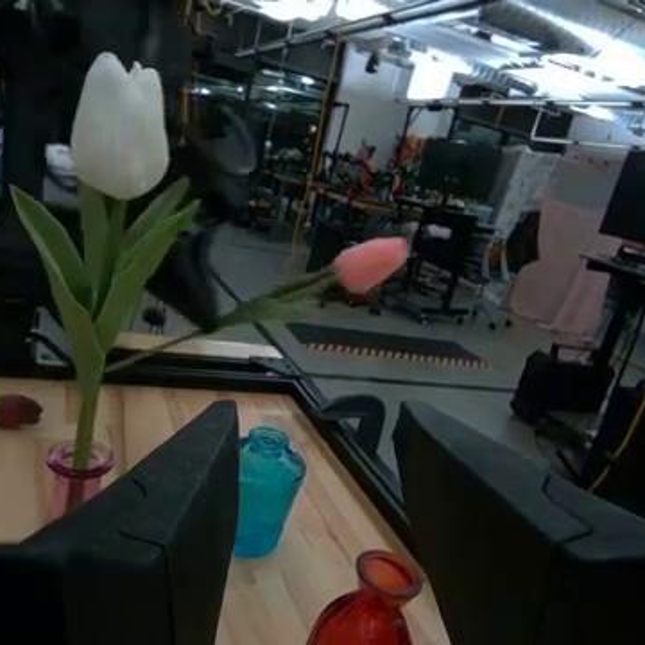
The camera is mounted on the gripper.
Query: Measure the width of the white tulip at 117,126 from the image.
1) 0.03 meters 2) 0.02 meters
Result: 1) 0.03 meters
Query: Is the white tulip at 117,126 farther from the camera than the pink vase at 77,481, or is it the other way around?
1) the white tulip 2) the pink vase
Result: 2) the pink vase
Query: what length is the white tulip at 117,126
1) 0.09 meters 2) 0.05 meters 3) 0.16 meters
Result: 2) 0.05 meters
